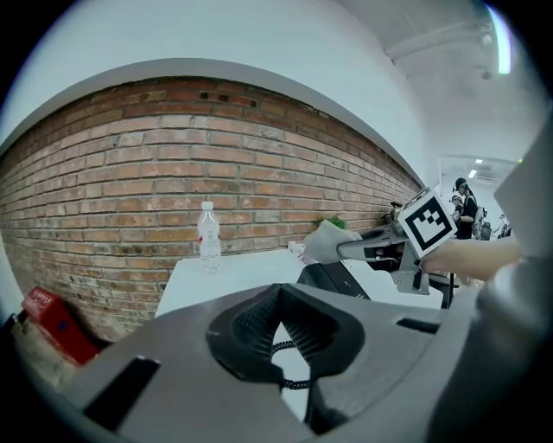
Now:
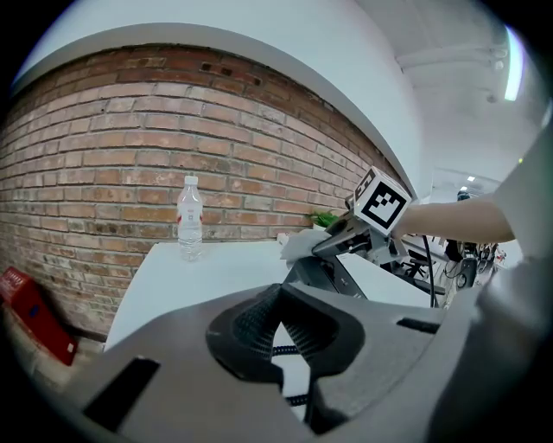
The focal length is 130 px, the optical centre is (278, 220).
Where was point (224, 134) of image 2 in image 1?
[230, 158]
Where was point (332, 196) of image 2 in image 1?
[337, 201]
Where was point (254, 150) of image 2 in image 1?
[259, 169]
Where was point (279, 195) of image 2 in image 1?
[286, 206]
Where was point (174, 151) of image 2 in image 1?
[187, 179]
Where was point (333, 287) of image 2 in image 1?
[336, 289]
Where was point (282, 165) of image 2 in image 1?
[285, 179]
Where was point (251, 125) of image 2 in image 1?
[253, 147]
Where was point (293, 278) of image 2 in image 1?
[301, 280]
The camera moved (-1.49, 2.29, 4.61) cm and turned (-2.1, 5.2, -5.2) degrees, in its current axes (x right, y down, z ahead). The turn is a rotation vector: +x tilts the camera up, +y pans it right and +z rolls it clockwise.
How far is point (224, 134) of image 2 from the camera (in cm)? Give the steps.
Same point in image 1: (230, 158)
Lens distortion: too large to triangulate
Estimated depth ≈ 37.1 cm
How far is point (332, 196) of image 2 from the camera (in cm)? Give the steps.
Same point in image 1: (337, 201)
Lens distortion: small
Corrected for the turn = (337, 201) rotated by (2.1, -5.2, 5.2) degrees = (325, 202)
Disparity in x = 325 - 332 = -7 px, too small to triangulate
Estimated depth ≈ 69.3 cm
